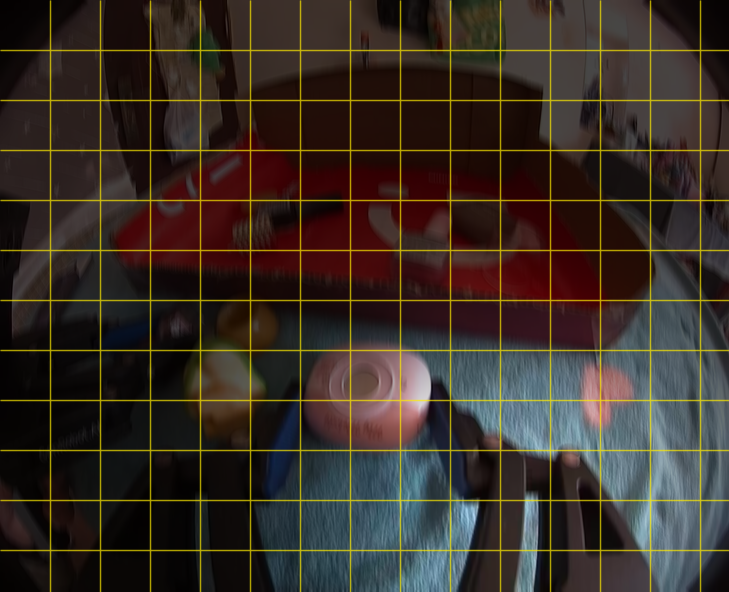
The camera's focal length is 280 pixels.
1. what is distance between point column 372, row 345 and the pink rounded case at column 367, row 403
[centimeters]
roughly 2.9 centimetres
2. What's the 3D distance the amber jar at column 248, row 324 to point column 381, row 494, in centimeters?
roughly 10.3 centimetres
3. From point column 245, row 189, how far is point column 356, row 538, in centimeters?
roughly 31.8 centimetres
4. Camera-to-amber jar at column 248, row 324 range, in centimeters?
roughly 13.7 centimetres
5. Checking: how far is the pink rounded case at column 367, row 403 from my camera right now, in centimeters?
roughly 9.2 centimetres
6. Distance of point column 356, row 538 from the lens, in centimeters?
roughly 8.1 centimetres
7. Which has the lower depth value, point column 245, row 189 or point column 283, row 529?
point column 283, row 529
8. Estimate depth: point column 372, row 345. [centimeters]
roughly 11.4 centimetres
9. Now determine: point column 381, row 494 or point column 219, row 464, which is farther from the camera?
point column 381, row 494
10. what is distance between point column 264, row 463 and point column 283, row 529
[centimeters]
roughly 4.7 centimetres
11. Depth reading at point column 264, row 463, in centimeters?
roughly 6.7 centimetres
